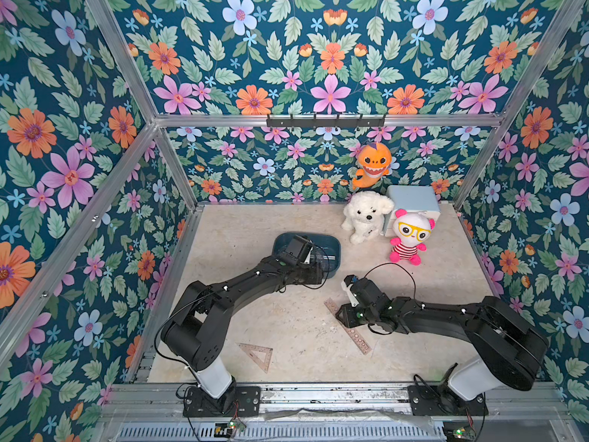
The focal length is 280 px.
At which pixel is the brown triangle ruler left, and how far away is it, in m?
(249, 349), 0.847 m
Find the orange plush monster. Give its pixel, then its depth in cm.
(375, 159), 98.6 cm
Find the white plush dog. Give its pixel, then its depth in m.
(364, 212), 0.968 m
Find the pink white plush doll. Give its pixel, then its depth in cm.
(413, 231), 94.3 cm
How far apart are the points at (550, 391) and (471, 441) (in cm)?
30.4
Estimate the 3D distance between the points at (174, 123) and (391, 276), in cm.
92.4
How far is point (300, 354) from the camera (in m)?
0.837
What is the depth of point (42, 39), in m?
0.585
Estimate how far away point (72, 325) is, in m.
0.668
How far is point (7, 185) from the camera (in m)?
0.520
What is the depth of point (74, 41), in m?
0.663
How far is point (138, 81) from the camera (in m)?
0.845
